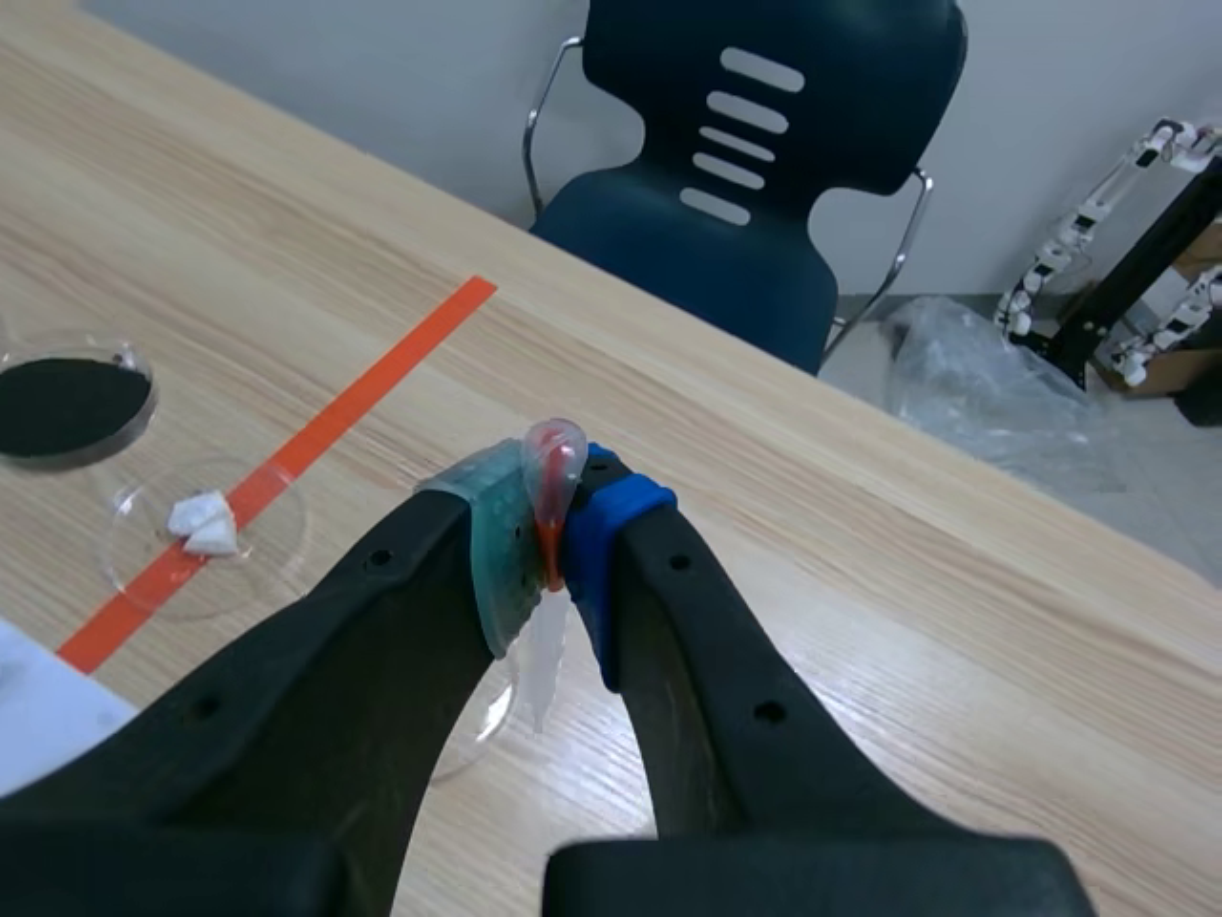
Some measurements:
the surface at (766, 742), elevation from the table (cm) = 29.4
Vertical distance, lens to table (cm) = 35.5
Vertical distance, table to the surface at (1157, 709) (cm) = 0.0
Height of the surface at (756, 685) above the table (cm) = 29.0
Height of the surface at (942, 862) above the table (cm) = 31.0
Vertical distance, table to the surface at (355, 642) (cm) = 27.8
